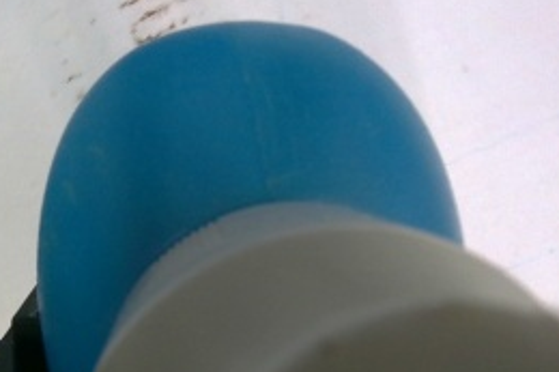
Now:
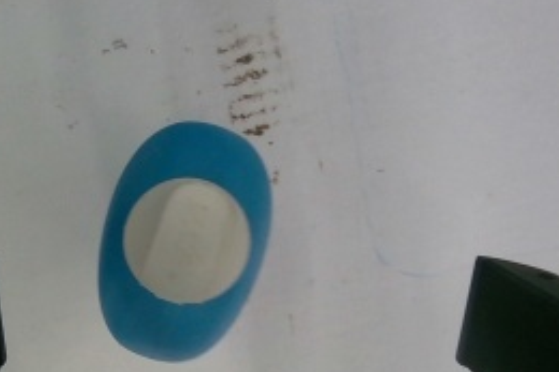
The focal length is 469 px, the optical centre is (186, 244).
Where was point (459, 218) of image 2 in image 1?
[432, 105]
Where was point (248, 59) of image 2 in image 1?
out of view
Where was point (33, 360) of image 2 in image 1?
out of view
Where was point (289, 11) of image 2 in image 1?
out of view
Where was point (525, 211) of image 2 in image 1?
[512, 80]
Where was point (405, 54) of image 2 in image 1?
out of view
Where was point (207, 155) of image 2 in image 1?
moved
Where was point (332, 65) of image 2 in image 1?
out of view
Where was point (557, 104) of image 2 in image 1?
out of view
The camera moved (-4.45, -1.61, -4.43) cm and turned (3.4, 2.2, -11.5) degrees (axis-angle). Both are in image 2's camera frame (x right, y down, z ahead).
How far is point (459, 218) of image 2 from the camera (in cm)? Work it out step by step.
Same point in image 1: (432, 105)
Lens distortion: small
With the camera's turn undone = (432, 105) rotated by (-3.4, -2.2, 11.5) degrees = (426, 185)
Parallax in x = 426 - 459 = -33 px
Pixels from centre = 426 - 186 = 240 px
Depth = (focal length · move right - pixels from centre · move ahead) / parallax = (469 · (-4.45) - 240 · (-4.43)) / (-33) = (-2087.05 - (-1063.2)) / (-33) = -1023.85 / (-33) = 31.0 cm
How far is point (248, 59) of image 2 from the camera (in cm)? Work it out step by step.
Same point in image 1: out of view, so can't triangulate
Estimated depth ≈ 29.7 cm
